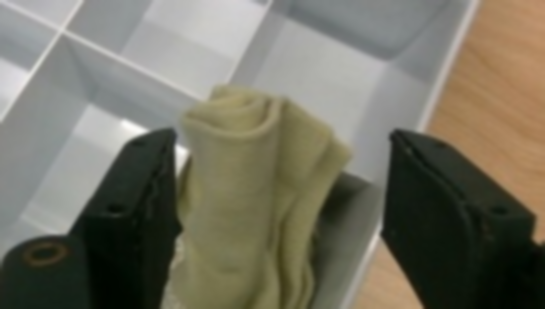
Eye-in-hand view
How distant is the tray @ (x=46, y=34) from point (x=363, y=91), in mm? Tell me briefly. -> It comes to 139 mm.
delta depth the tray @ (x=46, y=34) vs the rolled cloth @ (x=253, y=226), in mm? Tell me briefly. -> Looks like 48 mm.
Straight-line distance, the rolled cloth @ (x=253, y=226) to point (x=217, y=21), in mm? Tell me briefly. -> Straight line: 133 mm.
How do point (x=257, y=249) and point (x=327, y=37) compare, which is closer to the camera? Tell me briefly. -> I'd say point (x=257, y=249).
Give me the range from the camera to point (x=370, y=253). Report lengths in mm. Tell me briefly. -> Maybe 141 mm.
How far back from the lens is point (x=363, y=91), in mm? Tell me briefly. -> Point (x=363, y=91) sits about 230 mm away.
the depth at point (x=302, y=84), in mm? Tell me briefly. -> Roughly 229 mm from the viewpoint.
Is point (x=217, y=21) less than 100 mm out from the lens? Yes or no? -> no
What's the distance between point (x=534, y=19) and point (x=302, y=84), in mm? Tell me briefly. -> Somewhere around 122 mm.
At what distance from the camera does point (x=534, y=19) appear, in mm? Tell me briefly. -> Somewhere near 247 mm.
